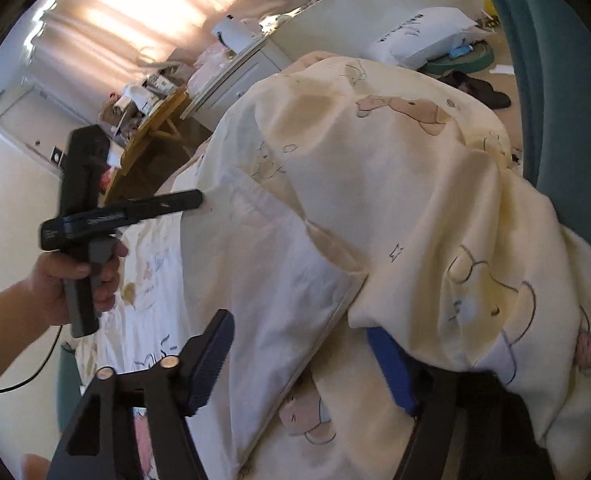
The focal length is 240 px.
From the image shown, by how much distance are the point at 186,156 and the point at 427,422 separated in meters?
1.314

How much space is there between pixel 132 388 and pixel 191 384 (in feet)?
0.076

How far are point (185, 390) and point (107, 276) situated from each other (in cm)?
20.9

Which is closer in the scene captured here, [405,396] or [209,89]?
[405,396]

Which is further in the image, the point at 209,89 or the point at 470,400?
the point at 209,89

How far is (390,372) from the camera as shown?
0.073 meters

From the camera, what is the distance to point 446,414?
4.1cm

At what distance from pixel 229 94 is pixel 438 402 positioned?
108.6 cm

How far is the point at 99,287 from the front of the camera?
0.625 feet

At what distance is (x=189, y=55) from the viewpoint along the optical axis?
3.141 ft

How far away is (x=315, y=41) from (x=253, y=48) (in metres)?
0.442

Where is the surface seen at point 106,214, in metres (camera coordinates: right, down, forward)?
(-0.172, -0.024, 0.169)

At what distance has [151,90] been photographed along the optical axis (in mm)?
858

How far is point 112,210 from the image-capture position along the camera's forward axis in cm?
17.2

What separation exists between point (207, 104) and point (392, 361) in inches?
43.39

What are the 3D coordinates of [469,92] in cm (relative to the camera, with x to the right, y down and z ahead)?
(63.5, -54.9, 58.4)

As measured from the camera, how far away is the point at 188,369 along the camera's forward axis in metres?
0.065

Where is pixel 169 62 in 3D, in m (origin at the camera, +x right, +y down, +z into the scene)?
(-0.712, -1.015, 0.949)

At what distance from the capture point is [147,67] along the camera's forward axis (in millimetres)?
923

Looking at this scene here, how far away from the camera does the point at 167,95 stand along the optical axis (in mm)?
908
